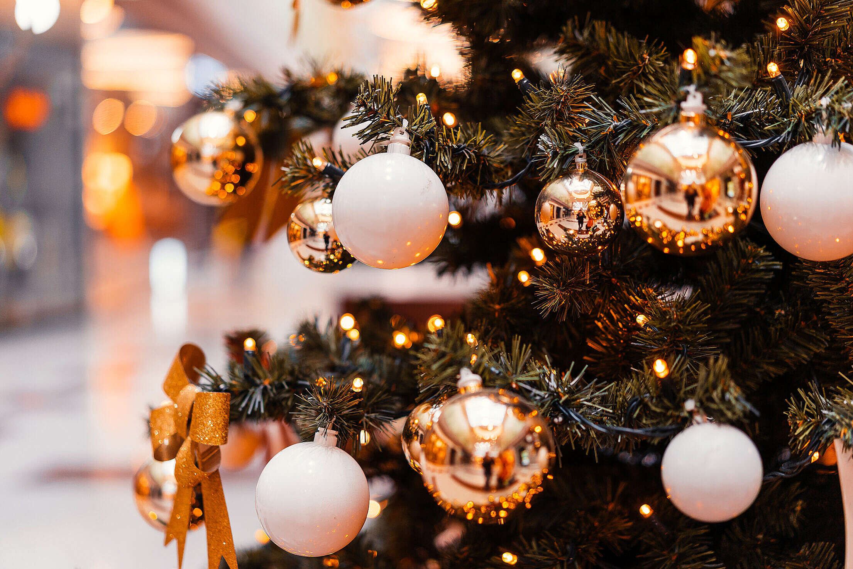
Operator: Judging by the image, how wide do you think the glossy white ornament @ column 390, row 208 is in centimeters? Number only.
Robot: 6.5
Operator: How far off is the glossy white ornament @ column 390, row 208 from whoever took this picture in centimeters? Number only.
Robot: 42.8
